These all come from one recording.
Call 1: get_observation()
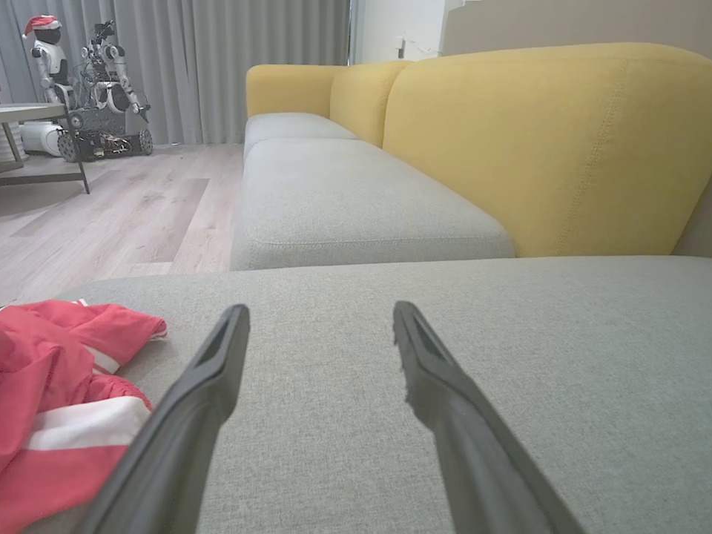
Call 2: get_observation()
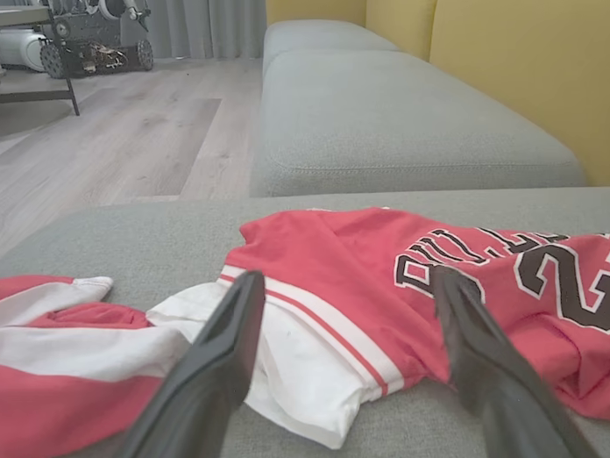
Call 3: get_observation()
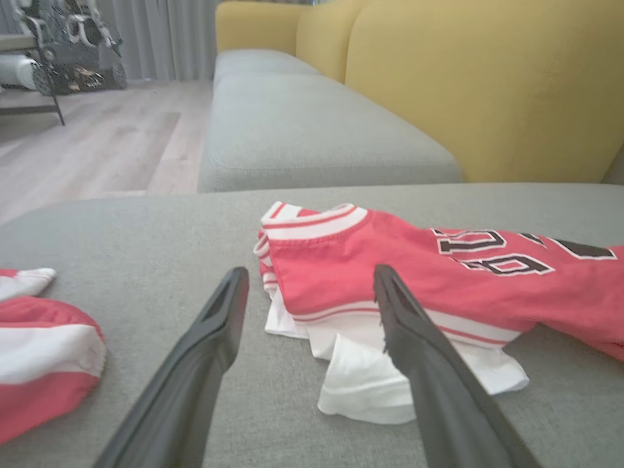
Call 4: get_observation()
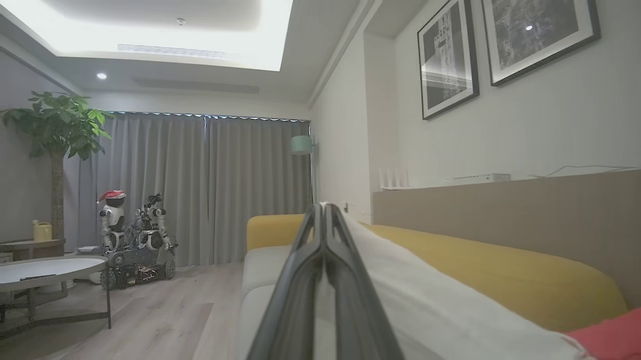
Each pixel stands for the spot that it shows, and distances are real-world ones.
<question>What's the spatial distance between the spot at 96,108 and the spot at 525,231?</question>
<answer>The vector from the spot at 96,108 to the spot at 525,231 has a length of 4.38 m.</answer>
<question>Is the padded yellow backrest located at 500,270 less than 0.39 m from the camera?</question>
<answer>Nope.</answer>
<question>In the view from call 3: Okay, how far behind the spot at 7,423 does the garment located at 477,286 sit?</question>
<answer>The depth offset of the garment located at 477,286 relative to the spot at 7,423 is 0.07 m.</answer>
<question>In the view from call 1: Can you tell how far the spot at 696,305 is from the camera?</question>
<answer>The depth of the spot at 696,305 is 0.44 m.</answer>
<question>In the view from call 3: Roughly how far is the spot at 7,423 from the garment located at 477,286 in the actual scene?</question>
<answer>The distance separating the spot at 7,423 and the garment located at 477,286 is roughly 0.27 m.</answer>
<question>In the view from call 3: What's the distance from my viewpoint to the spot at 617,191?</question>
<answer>The camera is separated from the spot at 617,191 by 0.51 m.</answer>
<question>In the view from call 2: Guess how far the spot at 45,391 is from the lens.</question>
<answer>Judging by eye, the spot at 45,391 is 0.19 m from the camera.</answer>
